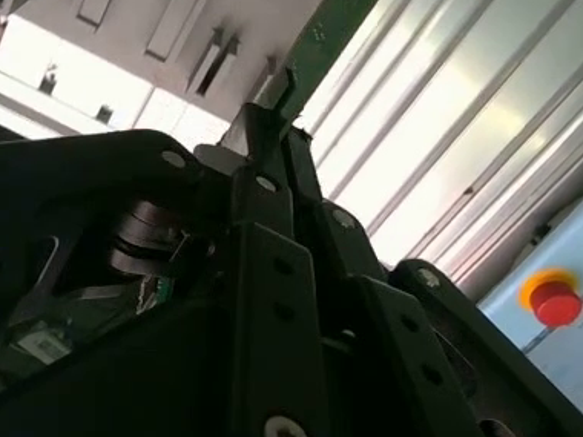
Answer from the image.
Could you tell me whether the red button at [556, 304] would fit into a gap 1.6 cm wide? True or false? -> false
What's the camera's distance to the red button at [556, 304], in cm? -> Looks like 38.2 cm.
